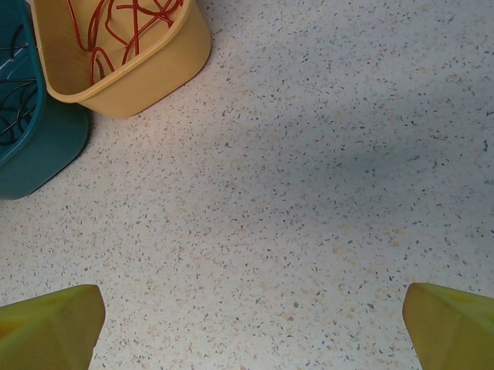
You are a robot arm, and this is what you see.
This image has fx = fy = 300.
Is the gripper to the left of the yellow tray near column 155, row 69 in the image?
no
Is the gripper to the left of the teal tray near column 38, row 147 in the image?
no
Report the depth value at the yellow tray near column 155, row 69. Measure in inches. Leave out the unit.
10.3
Robot, how far forward along the tool axis is the teal tray near column 38, row 147 from your fingertips? Measure in inches. Leave out the unit.
7.8
